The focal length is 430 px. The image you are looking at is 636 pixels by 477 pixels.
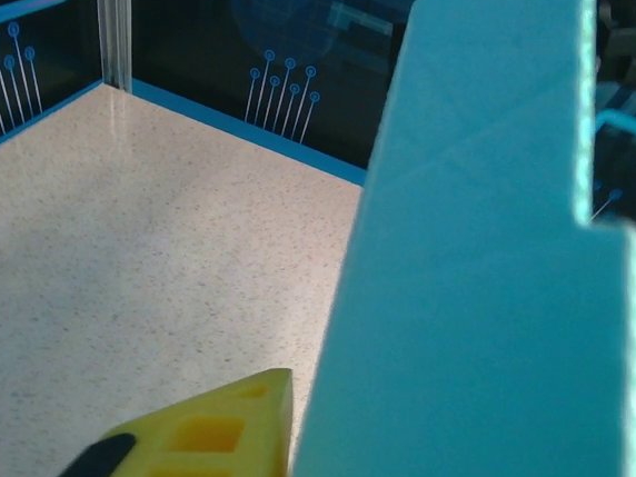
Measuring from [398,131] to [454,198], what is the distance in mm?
19

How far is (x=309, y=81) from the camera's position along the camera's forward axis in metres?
0.721

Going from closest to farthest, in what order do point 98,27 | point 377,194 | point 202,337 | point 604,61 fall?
point 377,194 < point 604,61 < point 202,337 < point 98,27

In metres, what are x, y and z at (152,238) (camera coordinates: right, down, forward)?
(-0.210, 0.000, 0.546)

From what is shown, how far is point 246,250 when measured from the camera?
57.6 cm

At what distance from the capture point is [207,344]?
0.469m

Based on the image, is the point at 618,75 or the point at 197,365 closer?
the point at 618,75

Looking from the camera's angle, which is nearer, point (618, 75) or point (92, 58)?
point (618, 75)

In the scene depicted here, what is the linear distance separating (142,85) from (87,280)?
46.3 centimetres

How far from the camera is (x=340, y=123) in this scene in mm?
755

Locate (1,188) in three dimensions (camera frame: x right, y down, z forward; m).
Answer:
(-0.399, -0.063, 0.533)

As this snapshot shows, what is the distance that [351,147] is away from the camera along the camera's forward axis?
30.60 inches

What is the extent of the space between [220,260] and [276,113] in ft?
1.119

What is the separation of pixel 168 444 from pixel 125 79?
33.62 inches

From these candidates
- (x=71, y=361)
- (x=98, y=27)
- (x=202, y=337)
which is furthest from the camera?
(x=98, y=27)

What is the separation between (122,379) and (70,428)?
58 mm

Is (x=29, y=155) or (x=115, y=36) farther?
(x=115, y=36)

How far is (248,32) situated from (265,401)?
0.728 metres

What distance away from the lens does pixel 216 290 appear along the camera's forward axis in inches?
20.47

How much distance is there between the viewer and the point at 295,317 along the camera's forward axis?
1.722 ft

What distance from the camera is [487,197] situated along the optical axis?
0.060 metres

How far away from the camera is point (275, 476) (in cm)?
6.4

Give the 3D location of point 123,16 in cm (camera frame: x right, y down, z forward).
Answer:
(-32.7, -37.4, 71.1)
